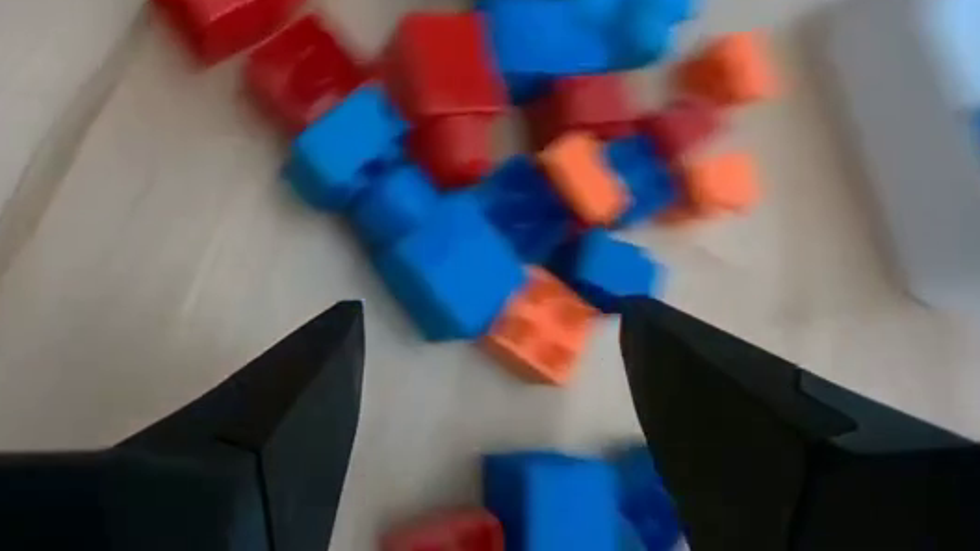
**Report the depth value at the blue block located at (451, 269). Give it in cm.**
Approximately 19.2 cm.

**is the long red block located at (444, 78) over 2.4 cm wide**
Yes.

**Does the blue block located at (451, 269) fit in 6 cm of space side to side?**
Yes.

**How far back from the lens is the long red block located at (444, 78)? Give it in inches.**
Approximately 8.3 in.

